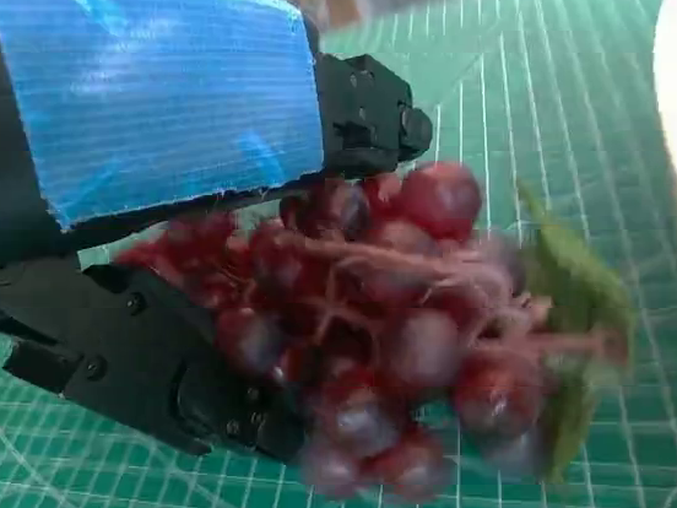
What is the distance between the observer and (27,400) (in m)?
0.185

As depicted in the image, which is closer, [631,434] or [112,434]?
[631,434]

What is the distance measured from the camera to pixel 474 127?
0.223 metres

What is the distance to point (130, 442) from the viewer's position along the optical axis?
156 mm

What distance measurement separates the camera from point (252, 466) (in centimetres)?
13.6

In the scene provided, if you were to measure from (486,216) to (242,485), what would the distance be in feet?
0.403

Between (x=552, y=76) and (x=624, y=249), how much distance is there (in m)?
0.117

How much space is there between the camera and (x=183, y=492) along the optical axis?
137 mm

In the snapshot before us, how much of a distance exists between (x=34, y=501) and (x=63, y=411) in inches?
1.31

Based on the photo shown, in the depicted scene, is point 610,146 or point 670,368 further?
point 610,146

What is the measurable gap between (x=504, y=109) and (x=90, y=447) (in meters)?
0.219

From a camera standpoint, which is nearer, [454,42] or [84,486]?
[84,486]

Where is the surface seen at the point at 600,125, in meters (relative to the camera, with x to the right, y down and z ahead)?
(0.104, -0.051, 0.196)

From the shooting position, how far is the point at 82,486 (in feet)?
0.488

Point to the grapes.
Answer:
(386, 330)

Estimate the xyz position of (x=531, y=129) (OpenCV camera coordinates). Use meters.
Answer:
(0.082, -0.053, 0.208)

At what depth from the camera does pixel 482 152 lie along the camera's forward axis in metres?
0.207

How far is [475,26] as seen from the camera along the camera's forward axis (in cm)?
30.0
